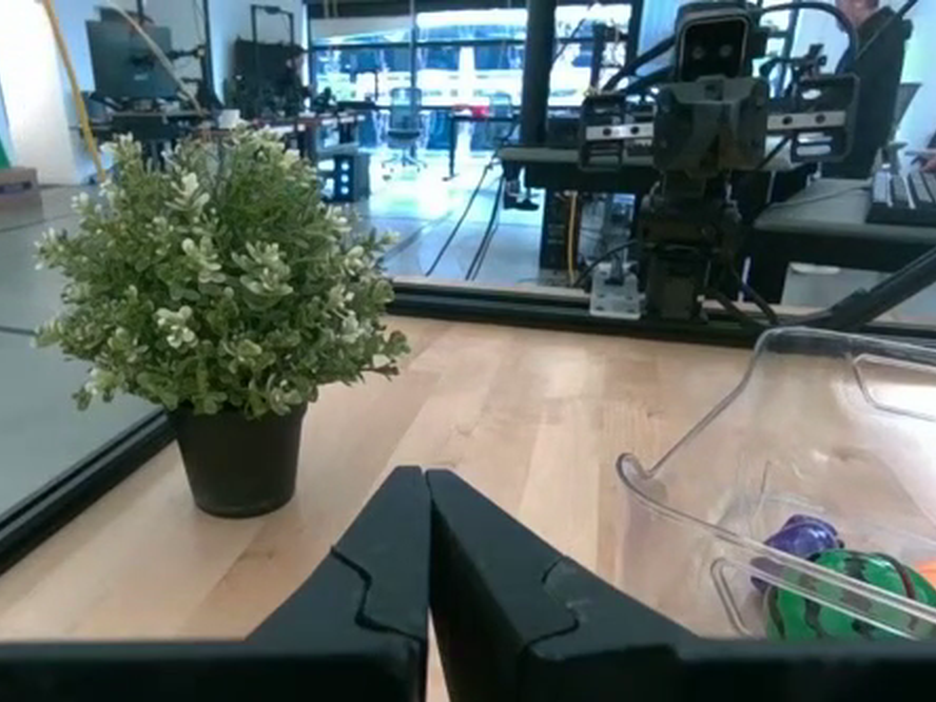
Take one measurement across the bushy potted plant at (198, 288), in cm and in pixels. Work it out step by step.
Physical span ≈ 15.7 cm
Edges: (88, 197), (318, 388)
Apparent span = √((318 − 88)² + (388 − 197)²) = 299 px
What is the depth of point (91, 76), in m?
4.349
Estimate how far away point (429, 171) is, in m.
4.813
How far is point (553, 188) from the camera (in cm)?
121.4
